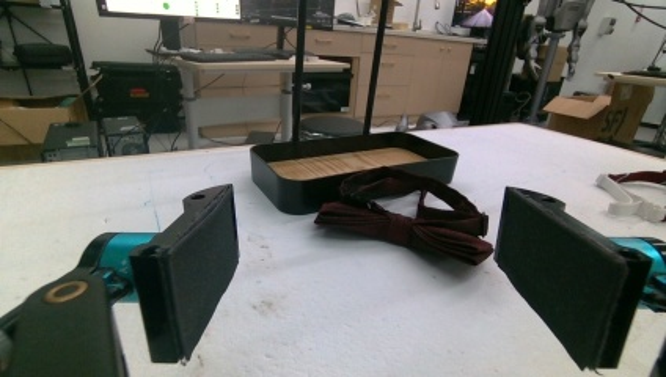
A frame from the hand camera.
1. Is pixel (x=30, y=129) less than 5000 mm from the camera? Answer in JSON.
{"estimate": true}
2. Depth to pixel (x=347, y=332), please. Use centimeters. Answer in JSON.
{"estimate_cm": 17}
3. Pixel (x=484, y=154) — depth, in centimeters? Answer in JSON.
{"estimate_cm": 46}
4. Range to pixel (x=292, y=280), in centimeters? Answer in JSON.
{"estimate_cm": 20}
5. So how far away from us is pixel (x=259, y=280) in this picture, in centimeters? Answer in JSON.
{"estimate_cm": 20}
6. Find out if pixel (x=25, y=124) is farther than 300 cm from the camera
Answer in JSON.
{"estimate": false}
